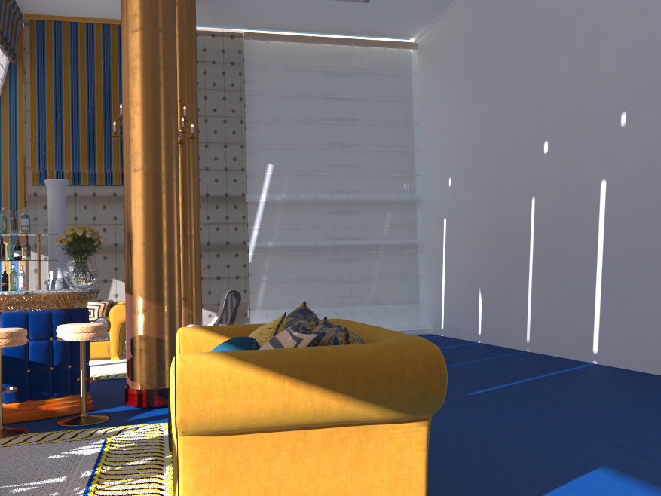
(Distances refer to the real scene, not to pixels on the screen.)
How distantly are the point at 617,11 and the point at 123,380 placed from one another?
6.98 m

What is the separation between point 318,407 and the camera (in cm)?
233

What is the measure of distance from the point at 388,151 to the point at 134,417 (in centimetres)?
870

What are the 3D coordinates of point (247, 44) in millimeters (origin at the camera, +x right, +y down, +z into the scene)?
(-1552, -3798, 12525)

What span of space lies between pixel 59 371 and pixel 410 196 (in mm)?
8689

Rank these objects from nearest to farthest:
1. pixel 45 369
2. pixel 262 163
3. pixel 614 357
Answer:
pixel 45 369
pixel 614 357
pixel 262 163

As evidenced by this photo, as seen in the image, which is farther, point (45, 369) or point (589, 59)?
point (589, 59)

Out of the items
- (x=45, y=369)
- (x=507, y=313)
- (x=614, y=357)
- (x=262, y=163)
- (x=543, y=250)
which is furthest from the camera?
(x=262, y=163)

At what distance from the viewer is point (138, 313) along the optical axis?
5898 mm

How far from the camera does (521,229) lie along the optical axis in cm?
954

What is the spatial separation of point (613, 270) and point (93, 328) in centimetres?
561

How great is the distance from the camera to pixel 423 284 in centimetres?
1311

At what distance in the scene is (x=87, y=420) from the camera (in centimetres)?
527

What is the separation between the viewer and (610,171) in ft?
25.0

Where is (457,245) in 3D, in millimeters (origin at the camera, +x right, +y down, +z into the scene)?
(2205, -46, 11645)

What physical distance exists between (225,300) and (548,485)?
597 cm

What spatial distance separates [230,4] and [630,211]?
7.50 meters

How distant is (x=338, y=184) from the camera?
12800 millimetres

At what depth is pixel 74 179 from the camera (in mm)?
11734

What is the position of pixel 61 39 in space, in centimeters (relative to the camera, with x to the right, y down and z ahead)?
(-471, -365, 1173)

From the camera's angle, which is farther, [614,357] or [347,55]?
[347,55]

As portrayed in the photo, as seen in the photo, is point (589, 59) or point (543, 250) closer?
point (589, 59)

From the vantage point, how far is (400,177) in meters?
13.1
